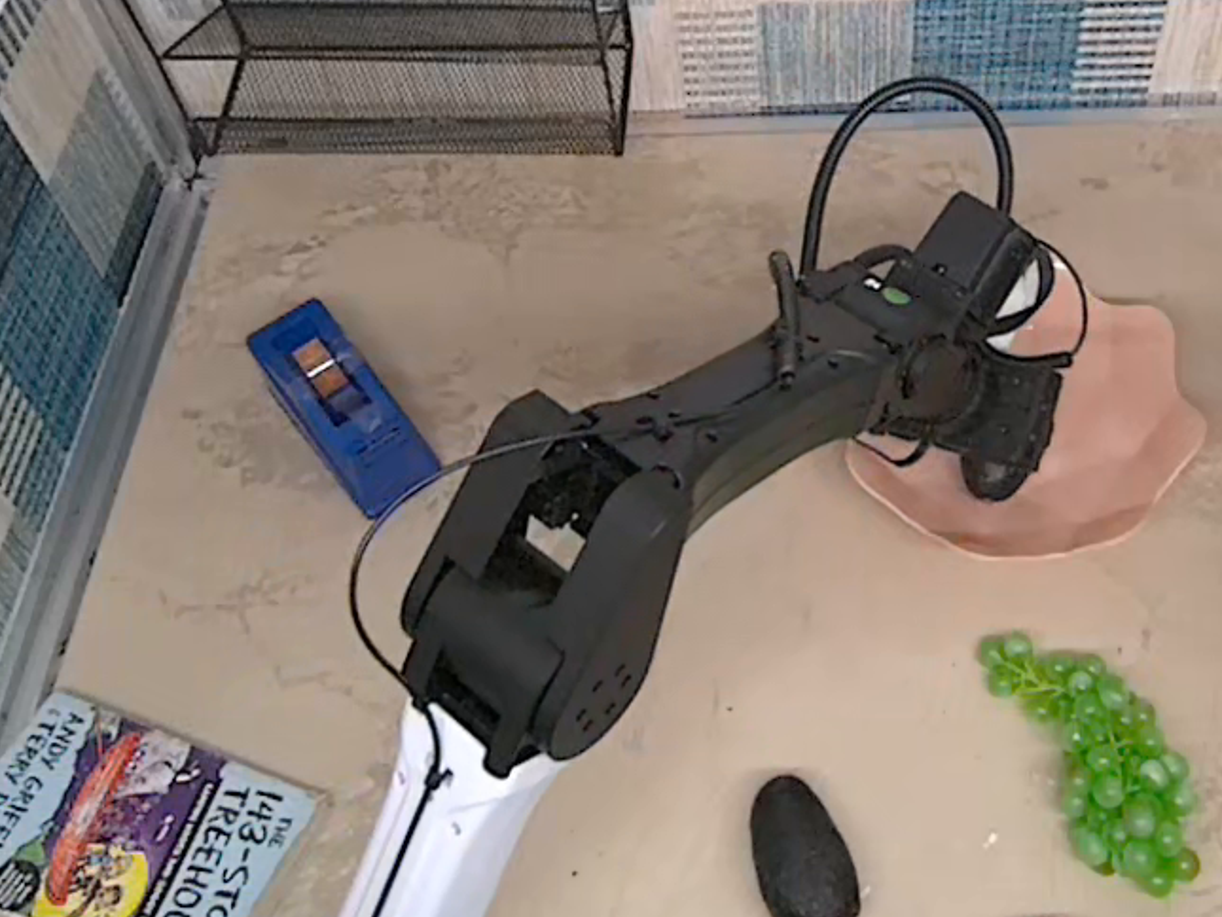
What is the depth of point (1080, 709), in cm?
86.5
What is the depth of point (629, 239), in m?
1.151
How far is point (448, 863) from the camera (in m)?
0.607
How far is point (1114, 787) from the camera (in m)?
0.830
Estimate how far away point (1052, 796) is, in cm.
86.8
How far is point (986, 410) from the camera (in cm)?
88.2
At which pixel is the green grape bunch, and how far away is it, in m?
(1132, 802), 0.833 m
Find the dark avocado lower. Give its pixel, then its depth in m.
(806, 874), 0.797 m
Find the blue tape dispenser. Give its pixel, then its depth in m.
(307, 360), 0.993 m
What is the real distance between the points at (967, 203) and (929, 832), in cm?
37.9
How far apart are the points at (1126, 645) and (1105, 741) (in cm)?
8.4
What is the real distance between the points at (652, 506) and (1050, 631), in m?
0.448
